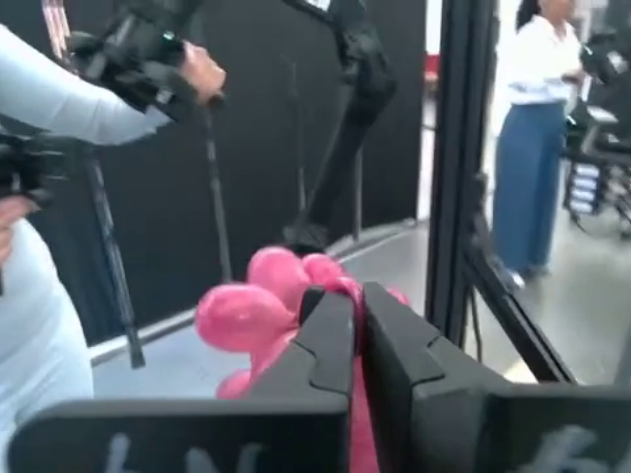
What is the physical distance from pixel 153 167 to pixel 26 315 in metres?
1.440

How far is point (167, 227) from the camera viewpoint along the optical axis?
197.8 cm

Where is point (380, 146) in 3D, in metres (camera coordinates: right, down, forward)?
(0.408, -0.565, 2.664)

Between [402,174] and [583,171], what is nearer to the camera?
[583,171]

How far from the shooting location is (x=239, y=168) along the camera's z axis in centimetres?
211.3

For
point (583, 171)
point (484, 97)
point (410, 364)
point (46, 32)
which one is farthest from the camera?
point (583, 171)

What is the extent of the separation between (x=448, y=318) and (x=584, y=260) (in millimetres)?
2456

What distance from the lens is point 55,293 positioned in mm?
580

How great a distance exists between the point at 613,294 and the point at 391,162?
4.657ft

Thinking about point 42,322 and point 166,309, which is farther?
point 166,309

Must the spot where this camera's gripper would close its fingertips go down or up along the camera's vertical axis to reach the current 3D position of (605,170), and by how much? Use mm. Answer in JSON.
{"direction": "up", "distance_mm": 258}

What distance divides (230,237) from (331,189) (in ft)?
5.457

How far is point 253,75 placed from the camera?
2.003 m

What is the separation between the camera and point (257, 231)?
2269 mm

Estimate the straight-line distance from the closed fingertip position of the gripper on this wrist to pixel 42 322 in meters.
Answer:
0.585

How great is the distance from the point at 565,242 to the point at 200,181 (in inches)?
89.15

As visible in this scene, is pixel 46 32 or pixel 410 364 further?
pixel 46 32

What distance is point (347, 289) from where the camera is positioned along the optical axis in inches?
3.91

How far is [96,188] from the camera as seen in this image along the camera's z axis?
167.4 centimetres

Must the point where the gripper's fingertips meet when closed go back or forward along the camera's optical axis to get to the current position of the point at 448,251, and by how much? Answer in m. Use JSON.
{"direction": "forward", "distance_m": 0.283}

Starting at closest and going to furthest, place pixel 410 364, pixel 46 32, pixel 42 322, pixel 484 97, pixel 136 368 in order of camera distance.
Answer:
pixel 410 364 → pixel 484 97 → pixel 42 322 → pixel 46 32 → pixel 136 368

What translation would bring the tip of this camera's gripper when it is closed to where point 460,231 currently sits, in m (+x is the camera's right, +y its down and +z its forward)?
(0.120, -0.023, 0.272)

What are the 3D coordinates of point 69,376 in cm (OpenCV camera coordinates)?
(-35.0, 19.9, 59.7)

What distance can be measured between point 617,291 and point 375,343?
8.313 feet

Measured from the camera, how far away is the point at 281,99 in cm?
212.3

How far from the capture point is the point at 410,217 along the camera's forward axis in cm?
301.8

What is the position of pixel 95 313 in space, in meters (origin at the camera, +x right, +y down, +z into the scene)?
(-0.976, 0.341, 1.871)
